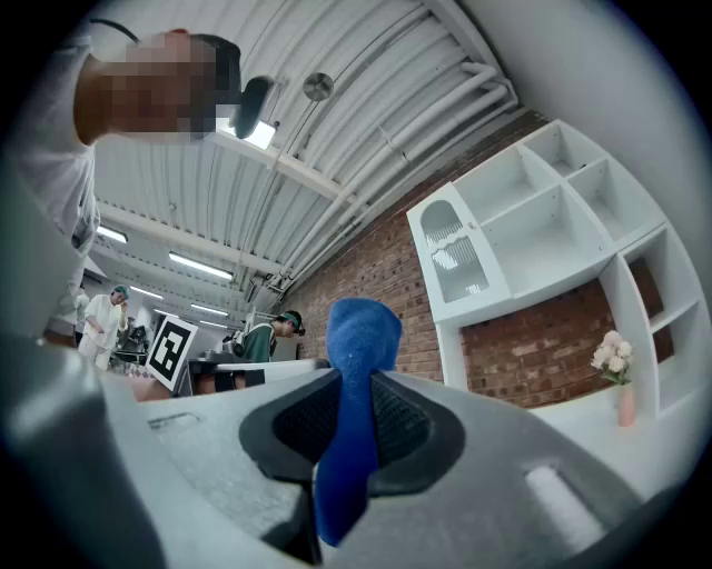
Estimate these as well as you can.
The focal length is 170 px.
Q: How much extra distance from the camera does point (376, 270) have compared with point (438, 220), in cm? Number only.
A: 75.7
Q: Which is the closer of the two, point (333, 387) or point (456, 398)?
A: point (456, 398)
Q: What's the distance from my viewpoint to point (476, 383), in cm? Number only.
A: 65.7
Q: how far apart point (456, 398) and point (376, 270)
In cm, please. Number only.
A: 145.6
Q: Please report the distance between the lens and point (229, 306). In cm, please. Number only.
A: 400.9
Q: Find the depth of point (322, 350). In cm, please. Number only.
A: 182.0
